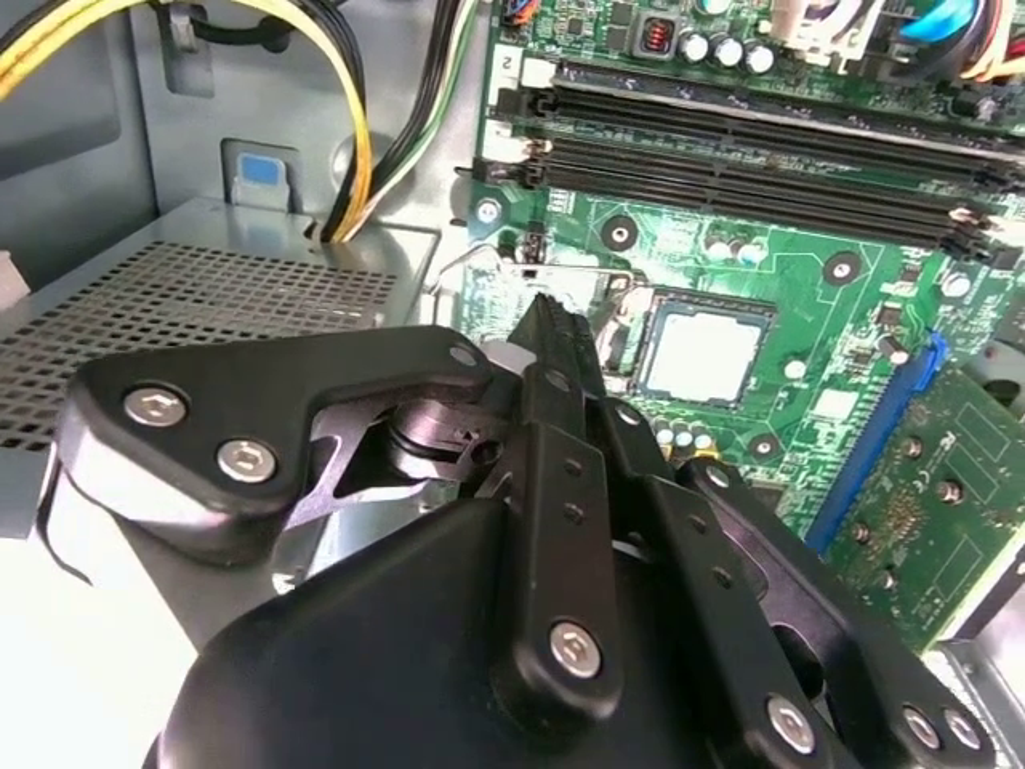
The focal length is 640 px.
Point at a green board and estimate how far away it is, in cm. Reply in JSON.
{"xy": [920, 556], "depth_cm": 20.6}
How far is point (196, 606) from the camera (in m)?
0.065
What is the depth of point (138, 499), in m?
0.066
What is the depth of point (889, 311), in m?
0.215
